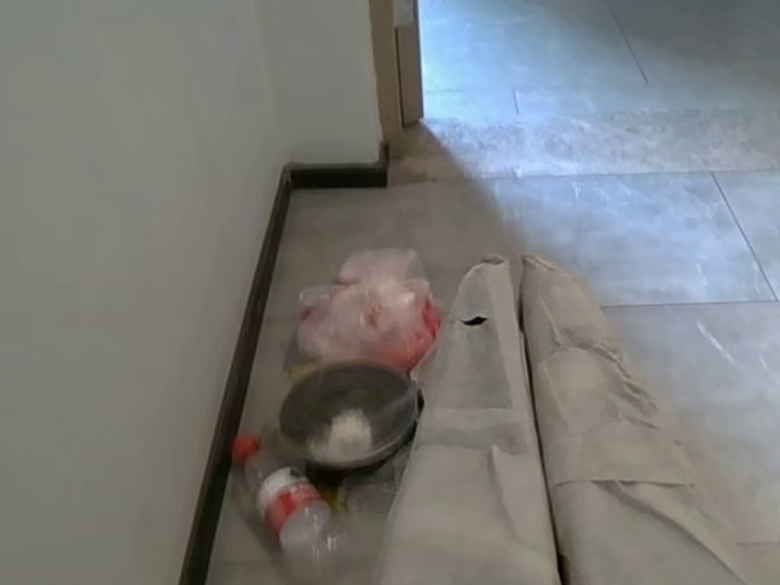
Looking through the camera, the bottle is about 33 inches away.
